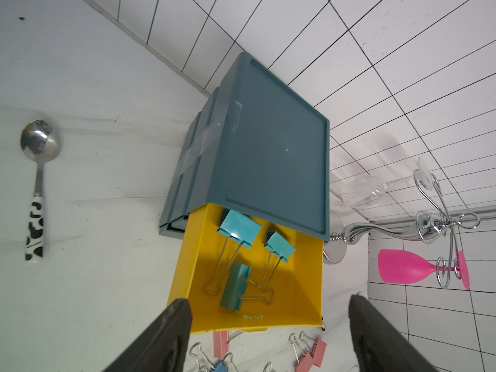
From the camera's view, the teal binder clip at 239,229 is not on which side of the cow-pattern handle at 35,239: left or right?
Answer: left
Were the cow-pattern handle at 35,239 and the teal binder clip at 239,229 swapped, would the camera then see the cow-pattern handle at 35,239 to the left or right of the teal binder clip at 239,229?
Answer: right
